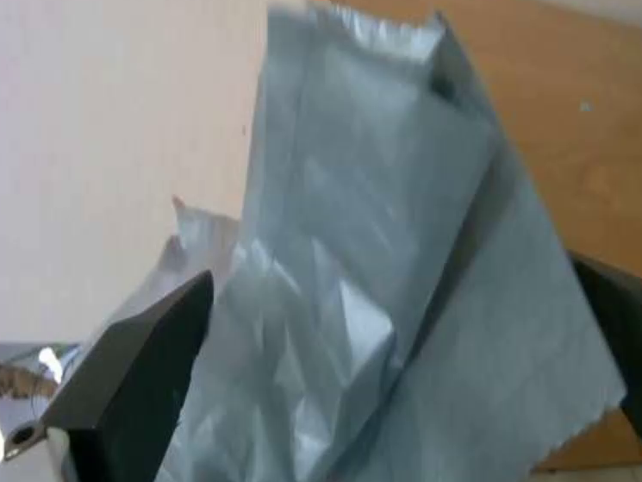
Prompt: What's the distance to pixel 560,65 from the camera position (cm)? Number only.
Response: 29.0

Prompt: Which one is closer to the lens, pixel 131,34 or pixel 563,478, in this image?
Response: pixel 563,478

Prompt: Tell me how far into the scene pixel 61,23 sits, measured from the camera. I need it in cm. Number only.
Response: 36.1

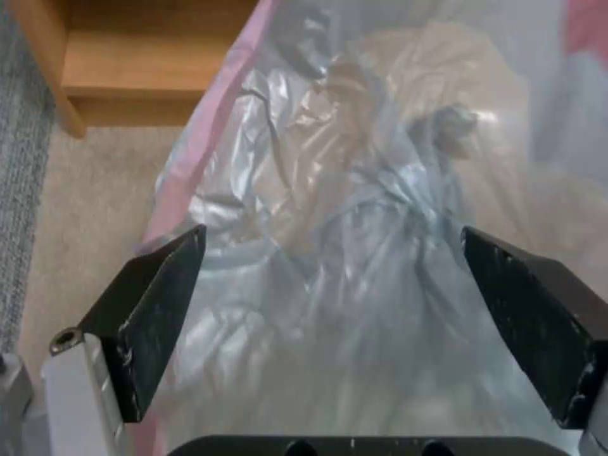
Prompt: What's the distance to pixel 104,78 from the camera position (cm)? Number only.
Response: 38.0

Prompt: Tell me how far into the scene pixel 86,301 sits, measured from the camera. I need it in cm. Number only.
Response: 35.1

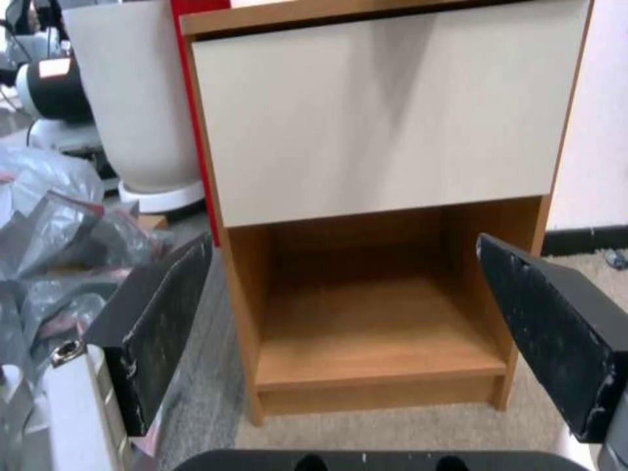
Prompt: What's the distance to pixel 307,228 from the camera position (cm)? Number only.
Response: 70.9

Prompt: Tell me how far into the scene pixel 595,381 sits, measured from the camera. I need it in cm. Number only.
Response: 7.1

